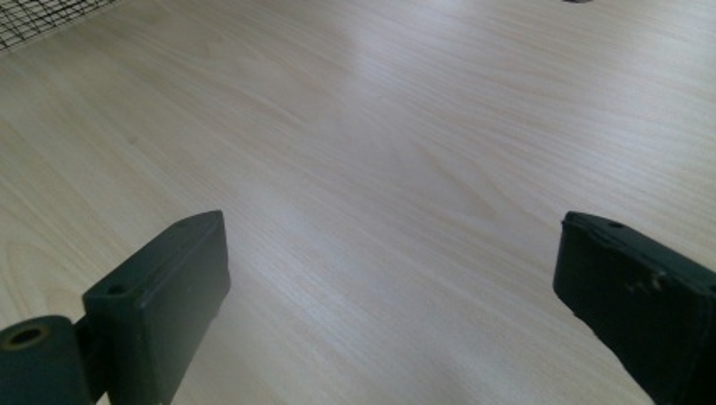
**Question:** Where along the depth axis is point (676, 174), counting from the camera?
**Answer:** 0.209 m.

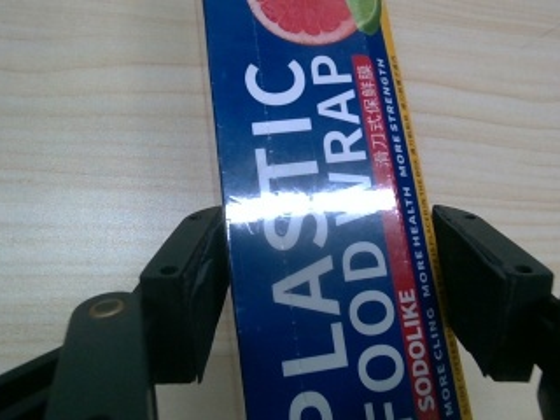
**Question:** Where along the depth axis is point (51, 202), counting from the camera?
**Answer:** 0.126 m.

